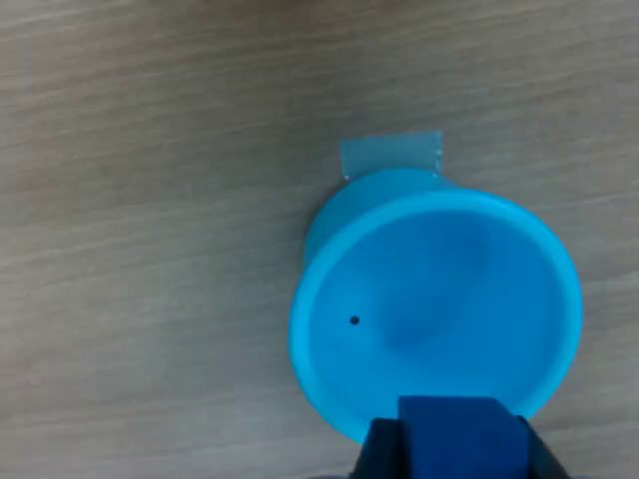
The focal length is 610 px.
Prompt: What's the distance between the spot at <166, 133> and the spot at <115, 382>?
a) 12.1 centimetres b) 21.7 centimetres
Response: a

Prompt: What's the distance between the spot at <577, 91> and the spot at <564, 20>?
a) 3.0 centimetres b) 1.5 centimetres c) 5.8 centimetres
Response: a

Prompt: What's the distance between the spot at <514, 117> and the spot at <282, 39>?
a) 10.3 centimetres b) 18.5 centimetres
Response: a

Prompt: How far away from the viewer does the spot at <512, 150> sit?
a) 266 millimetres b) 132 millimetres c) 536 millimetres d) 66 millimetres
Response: a

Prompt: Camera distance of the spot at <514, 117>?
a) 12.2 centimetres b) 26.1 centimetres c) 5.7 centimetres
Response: b

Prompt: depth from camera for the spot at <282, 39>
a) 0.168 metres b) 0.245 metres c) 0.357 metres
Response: b

